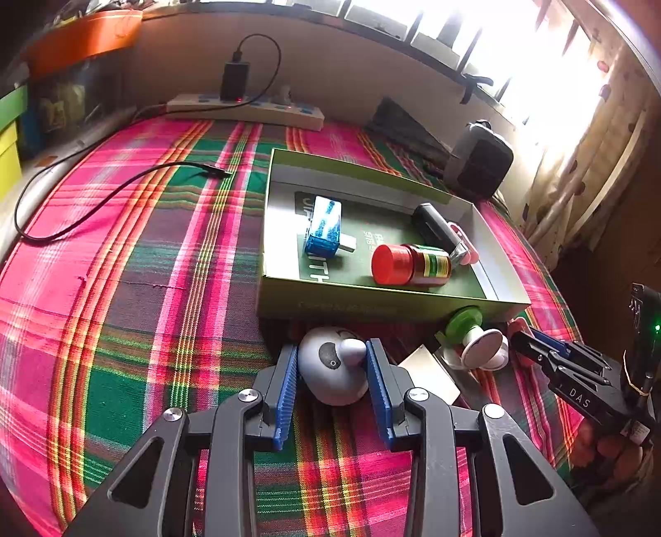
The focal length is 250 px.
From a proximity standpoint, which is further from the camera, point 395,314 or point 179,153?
point 179,153

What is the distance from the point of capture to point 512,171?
557mm

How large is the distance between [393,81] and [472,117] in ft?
0.72

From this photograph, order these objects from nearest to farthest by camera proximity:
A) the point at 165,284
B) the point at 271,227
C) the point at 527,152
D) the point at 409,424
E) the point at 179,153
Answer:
1. the point at 409,424
2. the point at 165,284
3. the point at 271,227
4. the point at 179,153
5. the point at 527,152

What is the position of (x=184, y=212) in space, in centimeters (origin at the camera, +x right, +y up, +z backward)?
(-11.3, 5.4, -17.0)

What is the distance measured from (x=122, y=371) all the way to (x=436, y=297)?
18.3cm

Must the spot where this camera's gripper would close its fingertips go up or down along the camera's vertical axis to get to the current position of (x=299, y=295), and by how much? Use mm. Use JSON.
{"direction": "up", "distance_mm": 28}

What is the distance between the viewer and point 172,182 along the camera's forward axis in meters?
0.19

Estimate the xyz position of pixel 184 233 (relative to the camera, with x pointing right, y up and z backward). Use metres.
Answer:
(-0.104, 0.034, -0.159)

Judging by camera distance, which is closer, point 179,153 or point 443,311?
point 443,311

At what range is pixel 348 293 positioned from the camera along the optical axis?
0.13 meters

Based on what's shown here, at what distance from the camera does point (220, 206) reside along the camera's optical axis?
0.605 ft

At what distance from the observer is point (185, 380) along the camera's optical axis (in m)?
0.10

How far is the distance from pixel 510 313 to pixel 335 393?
0.19m

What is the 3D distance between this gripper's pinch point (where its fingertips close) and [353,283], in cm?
5.8

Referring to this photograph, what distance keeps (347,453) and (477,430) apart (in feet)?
0.23

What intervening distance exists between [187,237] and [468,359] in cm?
20.8

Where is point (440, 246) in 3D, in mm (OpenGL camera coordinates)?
(101, 31, -217)

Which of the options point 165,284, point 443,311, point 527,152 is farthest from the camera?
point 527,152

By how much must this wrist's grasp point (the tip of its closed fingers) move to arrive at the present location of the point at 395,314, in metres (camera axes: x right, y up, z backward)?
(0.040, 0.014, -0.022)

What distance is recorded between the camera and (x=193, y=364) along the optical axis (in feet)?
0.36

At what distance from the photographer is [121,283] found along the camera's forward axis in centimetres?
12.0

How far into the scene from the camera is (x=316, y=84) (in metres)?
0.38

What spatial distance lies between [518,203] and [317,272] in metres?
0.66

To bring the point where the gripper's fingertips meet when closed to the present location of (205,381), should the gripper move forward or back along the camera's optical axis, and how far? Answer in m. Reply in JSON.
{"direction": "back", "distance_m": 0.022}

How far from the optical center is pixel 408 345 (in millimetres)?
159

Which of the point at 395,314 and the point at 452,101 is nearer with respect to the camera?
the point at 395,314
